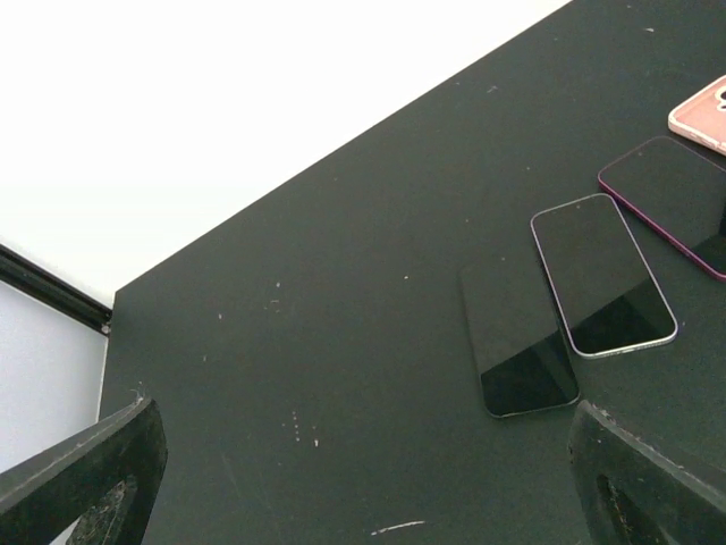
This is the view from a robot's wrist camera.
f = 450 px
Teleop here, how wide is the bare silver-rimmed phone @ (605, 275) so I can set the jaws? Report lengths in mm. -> Approx. 71 millimeters
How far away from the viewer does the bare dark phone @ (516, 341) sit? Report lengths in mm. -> Approx. 359 millimeters
